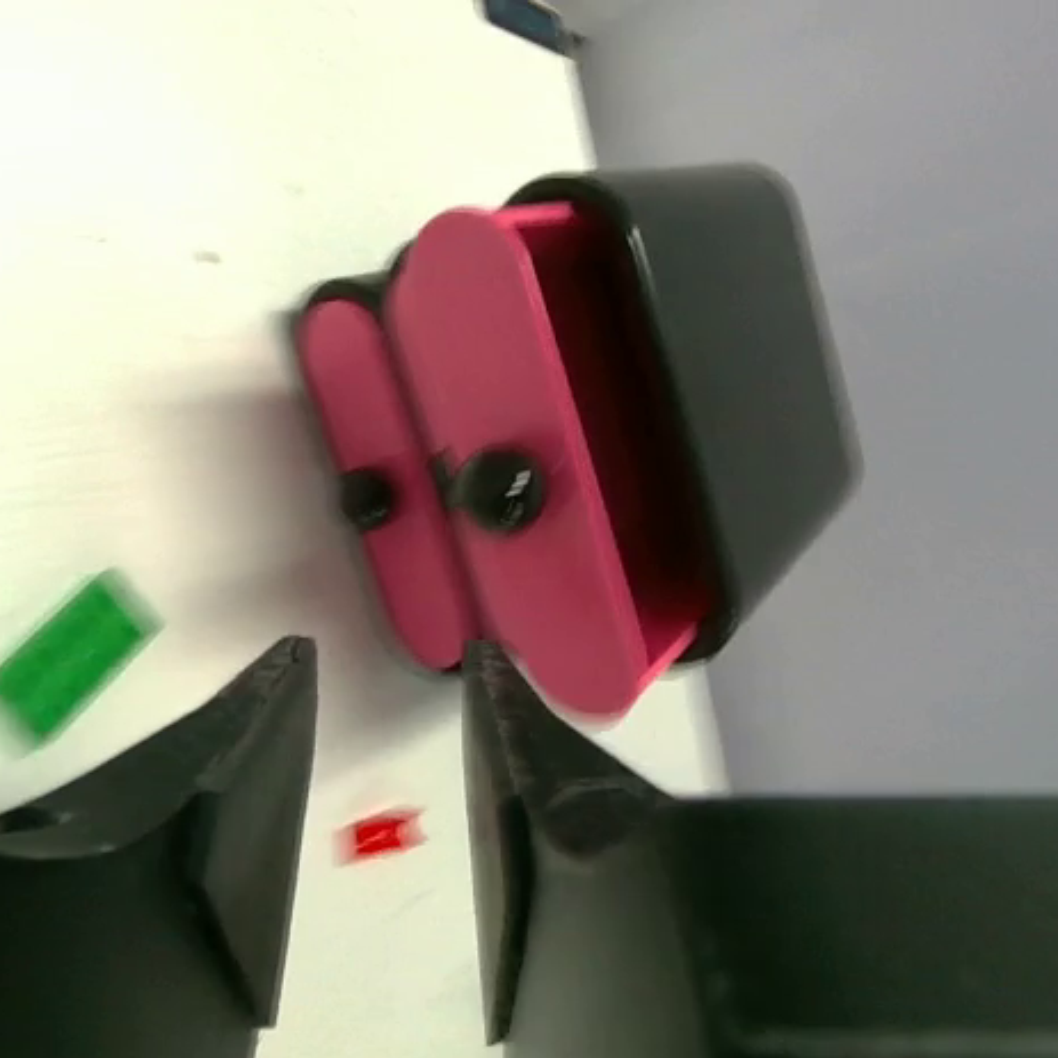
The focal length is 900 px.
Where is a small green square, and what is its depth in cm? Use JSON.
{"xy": [49, 679], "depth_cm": 32.2}
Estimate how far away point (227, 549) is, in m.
0.395
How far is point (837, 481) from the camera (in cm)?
44.3
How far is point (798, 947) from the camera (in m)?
0.030
